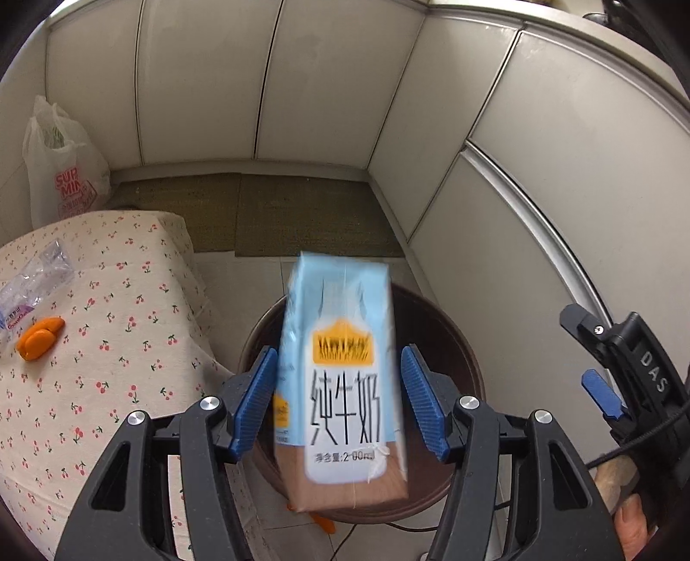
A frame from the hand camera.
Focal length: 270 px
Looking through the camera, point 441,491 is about 17.2 centimeters away.
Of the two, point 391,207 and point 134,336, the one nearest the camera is point 134,336.
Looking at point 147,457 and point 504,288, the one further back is point 504,288.
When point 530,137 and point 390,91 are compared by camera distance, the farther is point 390,91.
